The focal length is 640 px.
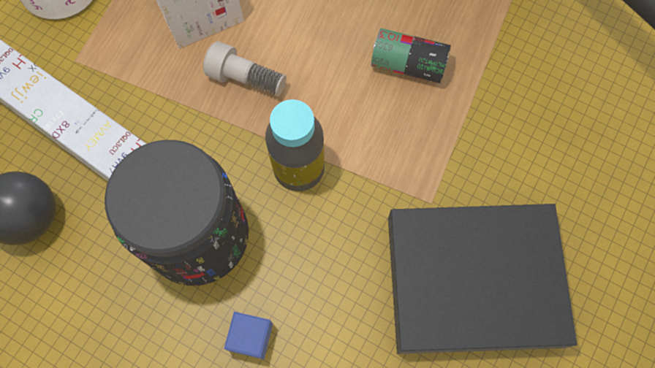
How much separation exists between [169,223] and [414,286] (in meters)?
0.183

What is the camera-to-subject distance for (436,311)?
1.500ft

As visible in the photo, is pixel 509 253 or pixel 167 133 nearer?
pixel 509 253

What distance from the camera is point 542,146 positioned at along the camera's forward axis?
528 millimetres

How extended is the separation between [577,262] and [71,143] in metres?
0.402

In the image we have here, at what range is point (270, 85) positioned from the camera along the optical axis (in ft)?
1.716

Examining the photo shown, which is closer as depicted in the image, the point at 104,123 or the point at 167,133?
the point at 104,123

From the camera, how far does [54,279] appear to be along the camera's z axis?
496mm

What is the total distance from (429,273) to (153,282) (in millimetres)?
212

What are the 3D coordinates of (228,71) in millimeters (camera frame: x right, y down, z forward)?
(-82, -93, 529)

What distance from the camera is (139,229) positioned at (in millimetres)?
394

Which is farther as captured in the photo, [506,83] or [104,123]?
[506,83]

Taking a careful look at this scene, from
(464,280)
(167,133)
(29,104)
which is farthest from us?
(167,133)

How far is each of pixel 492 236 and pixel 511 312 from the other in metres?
0.057

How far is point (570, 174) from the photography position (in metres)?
0.520

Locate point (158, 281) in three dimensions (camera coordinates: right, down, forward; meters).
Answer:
(-0.131, 0.076, 0.495)

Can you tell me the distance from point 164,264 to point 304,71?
0.731 ft

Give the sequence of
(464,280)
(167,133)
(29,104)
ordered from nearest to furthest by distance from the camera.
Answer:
(464,280) < (29,104) < (167,133)

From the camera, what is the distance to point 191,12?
0.522 metres

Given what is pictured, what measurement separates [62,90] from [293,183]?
0.196m

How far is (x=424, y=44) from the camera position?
52.2cm

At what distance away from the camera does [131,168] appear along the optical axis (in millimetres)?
407

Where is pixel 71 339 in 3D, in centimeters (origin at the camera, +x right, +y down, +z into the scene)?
(-19.4, 11.8, 48.1)
